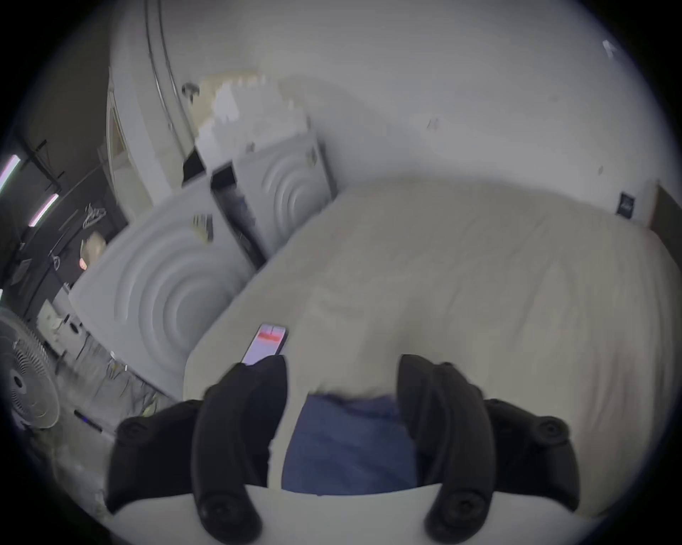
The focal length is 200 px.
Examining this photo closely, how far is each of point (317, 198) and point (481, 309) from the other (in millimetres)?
928

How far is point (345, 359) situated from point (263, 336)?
194mm

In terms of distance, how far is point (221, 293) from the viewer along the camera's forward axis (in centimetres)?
61.8

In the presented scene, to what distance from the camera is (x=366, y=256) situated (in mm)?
516

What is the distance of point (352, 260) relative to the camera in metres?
0.520

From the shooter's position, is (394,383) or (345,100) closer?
(394,383)

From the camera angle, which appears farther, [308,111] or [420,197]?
[308,111]

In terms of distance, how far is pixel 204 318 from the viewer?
1.821 feet

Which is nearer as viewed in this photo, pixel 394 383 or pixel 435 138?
pixel 394 383

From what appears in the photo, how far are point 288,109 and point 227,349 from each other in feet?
3.555

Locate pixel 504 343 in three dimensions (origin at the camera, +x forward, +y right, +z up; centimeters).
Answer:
(25.3, 27.5, -11.8)

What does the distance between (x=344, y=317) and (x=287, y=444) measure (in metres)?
0.257

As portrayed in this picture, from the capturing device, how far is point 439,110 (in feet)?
2.149

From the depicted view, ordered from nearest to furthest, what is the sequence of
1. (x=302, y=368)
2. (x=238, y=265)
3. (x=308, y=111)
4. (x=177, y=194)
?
(x=302, y=368), (x=177, y=194), (x=238, y=265), (x=308, y=111)

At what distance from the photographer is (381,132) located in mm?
862

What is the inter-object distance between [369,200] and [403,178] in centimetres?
36.1

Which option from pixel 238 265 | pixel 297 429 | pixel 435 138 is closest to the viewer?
pixel 297 429

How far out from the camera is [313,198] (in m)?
0.995

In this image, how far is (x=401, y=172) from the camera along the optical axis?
96.1 cm

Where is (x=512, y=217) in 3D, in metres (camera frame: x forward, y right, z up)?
(0.485, 0.554, 0.181)

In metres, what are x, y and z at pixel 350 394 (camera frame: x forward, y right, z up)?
(0.280, 0.014, -0.189)

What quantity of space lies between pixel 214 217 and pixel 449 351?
72.4 cm

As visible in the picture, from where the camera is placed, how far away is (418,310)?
357mm
